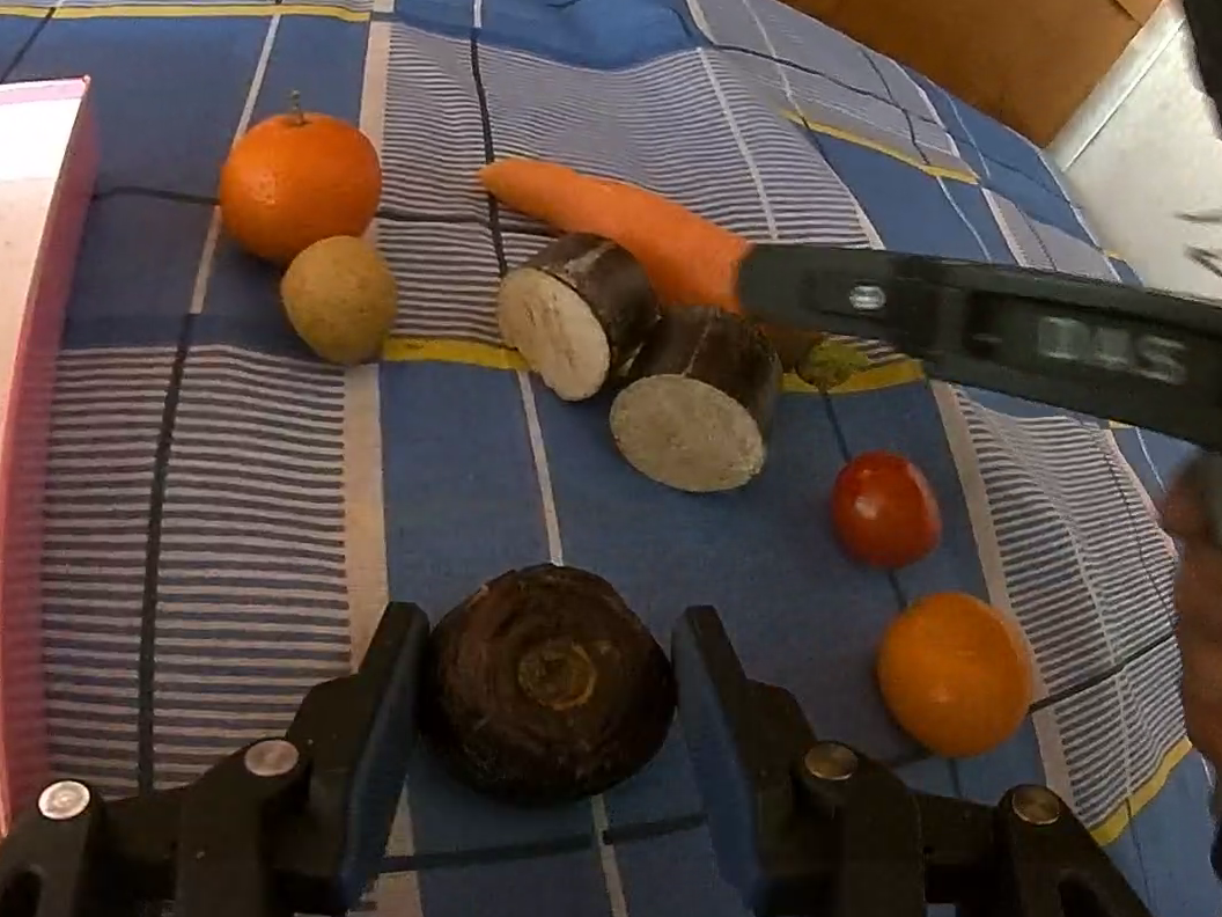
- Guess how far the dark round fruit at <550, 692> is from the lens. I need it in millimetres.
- About 108 millimetres
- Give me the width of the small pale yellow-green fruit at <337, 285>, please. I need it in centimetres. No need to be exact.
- About 2 centimetres
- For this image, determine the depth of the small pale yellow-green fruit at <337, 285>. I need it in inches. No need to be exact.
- About 5 inches
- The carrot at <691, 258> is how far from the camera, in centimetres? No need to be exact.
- About 18 centimetres
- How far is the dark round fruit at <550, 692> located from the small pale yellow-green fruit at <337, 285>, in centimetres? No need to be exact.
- About 9 centimetres
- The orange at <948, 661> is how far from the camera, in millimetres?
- About 129 millimetres
